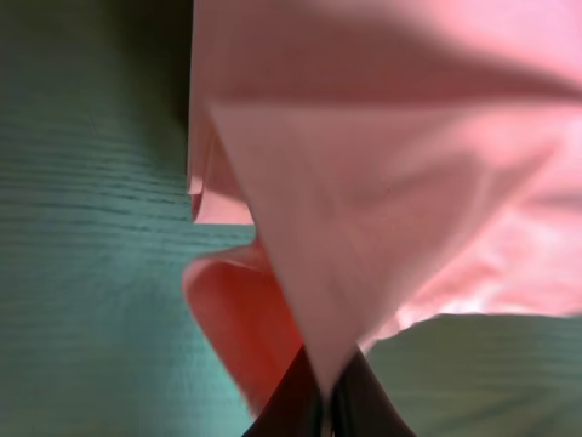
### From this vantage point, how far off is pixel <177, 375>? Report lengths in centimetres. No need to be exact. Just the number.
18

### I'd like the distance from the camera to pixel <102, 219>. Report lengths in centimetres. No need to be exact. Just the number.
15

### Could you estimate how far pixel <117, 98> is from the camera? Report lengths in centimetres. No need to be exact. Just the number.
14

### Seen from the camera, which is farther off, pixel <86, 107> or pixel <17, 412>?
pixel <17, 412>

